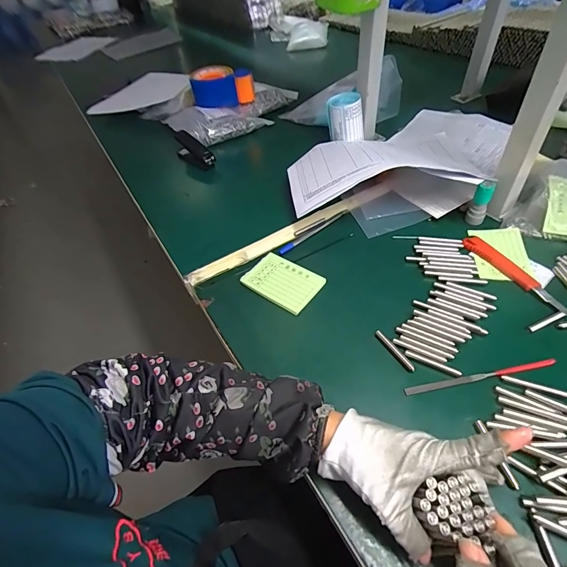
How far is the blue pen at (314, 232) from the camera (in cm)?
54.5
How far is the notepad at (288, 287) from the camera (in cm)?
48.1
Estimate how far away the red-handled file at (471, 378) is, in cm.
37.1
